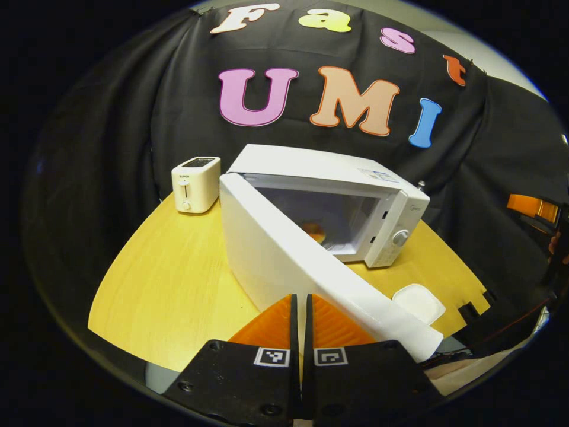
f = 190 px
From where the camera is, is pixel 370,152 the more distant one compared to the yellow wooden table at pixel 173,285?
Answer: yes
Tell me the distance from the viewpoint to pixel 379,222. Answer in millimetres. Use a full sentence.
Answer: The estimated depth of pixel 379,222 from the camera is 376 mm.
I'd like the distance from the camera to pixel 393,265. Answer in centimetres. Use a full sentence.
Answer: The camera is separated from pixel 393,265 by 44.3 cm.
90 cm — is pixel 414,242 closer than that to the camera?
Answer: yes
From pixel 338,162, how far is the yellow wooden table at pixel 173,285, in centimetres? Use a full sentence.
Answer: The estimated distance from the yellow wooden table at pixel 173,285 to pixel 338,162 is 47.4 cm.
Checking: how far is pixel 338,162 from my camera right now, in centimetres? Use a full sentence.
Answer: Pixel 338,162 is at a depth of 39.9 cm.
